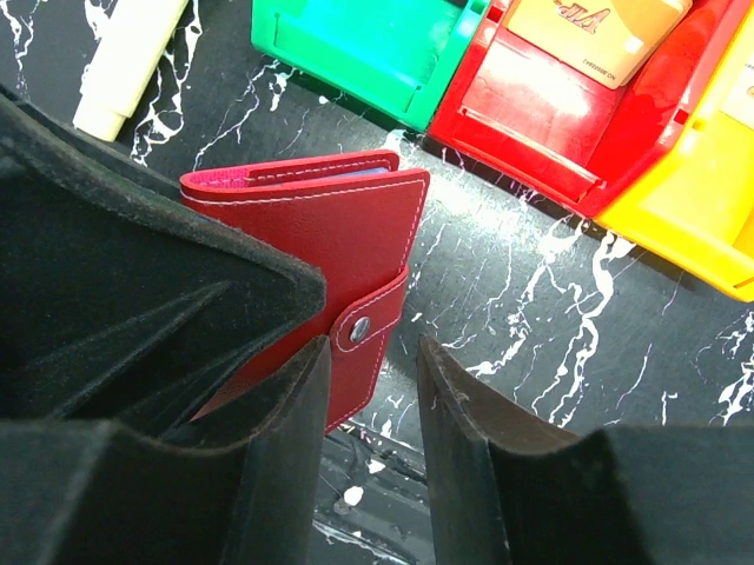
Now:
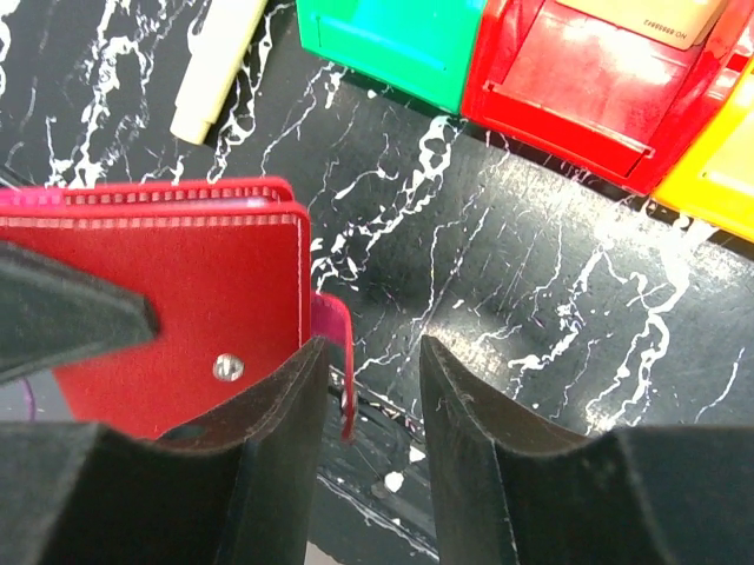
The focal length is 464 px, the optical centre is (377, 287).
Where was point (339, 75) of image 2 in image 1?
[286, 76]
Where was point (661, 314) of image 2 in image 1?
[592, 319]
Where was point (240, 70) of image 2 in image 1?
[163, 57]
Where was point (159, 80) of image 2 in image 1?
[44, 55]
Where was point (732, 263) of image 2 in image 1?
[645, 274]
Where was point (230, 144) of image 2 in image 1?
[151, 142]
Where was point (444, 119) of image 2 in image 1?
[401, 133]
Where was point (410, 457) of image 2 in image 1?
[370, 469]
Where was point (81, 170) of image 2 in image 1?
out of view
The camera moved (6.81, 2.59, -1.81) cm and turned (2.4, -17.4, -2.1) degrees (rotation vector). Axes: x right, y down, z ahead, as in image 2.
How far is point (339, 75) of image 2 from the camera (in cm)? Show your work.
Match in image 1: (286, 76)
Lens distortion: small
Corrected for the turn = (286, 76) rotated by (-2.4, 17.4, 2.1) degrees = (436, 101)
Shift in x = 436 - 339 = 97 px
Pixels from centre = 436 - 377 = 59 px
Depth = (focal length * move right - pixels from centre * move ahead) / shift = (464 * 6.81 - 59 * (-1.81)) / 97 = (3159.84 - (-106.79)) / 97 = 3266.63 / 97 = 33.7 cm
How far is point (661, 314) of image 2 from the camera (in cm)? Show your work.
Match in image 1: (592, 319)
Lens distortion: small
Corrected for the turn = (592, 319) rotated by (-2.4, 17.4, 2.1) degrees = (798, 361)
Shift in x = 798 - 661 = 137 px
Pixels from centre = 798 - 377 = 421 px
Depth = (focal length * move right - pixels from centre * move ahead) / shift = (464 * 6.81 - 421 * (-1.81)) / 137 = (3159.84 - (-762.01)) / 137 = 3921.85 / 137 = 28.6 cm
